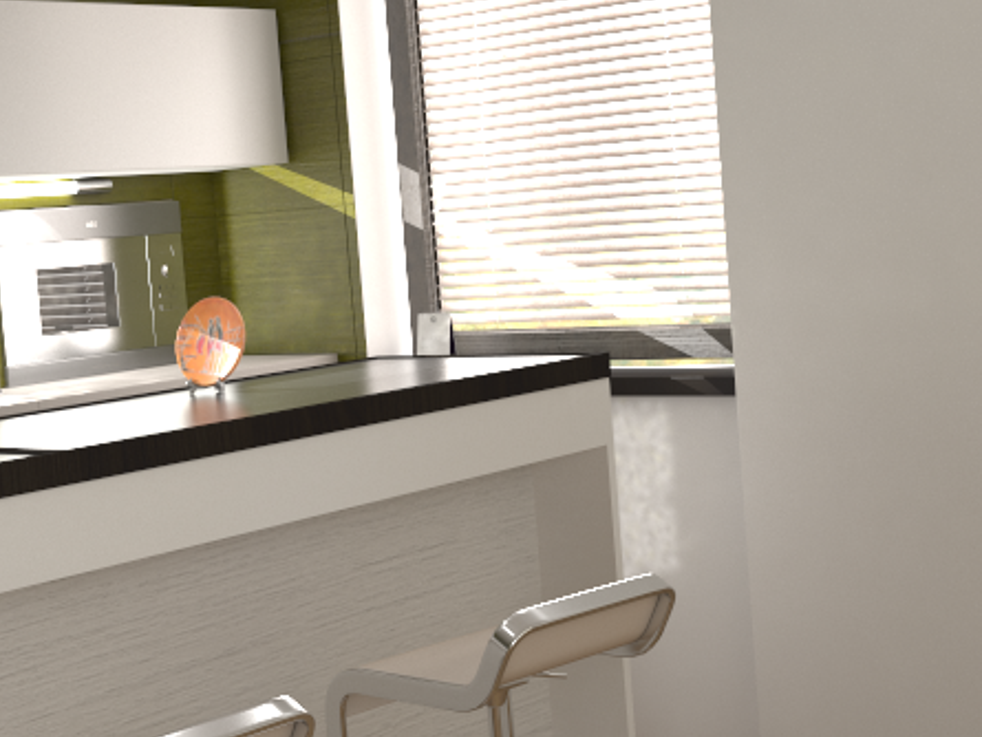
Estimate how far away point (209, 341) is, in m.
3.94
